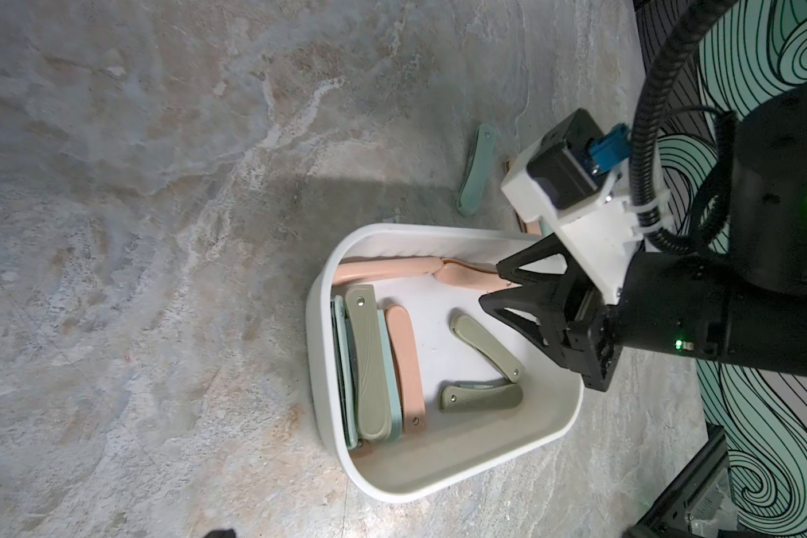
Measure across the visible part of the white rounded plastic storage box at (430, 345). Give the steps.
Real size: about 17.4 cm
Edges: (391, 223), (472, 475)
Apparent size = sqrt((472 - 391)^2 + (475 - 223)^2) = 265 px
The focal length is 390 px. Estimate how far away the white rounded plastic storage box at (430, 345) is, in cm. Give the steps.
Depth = focal length * real size / apparent size = 390 * 17.4 / 265 = 25.6 cm
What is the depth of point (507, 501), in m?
0.38
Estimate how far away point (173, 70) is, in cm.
23.9
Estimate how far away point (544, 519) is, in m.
0.41
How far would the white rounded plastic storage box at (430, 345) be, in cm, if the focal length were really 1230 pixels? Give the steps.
Depth = focal length * real size / apparent size = 1230 * 17.4 / 265 = 80.8 cm
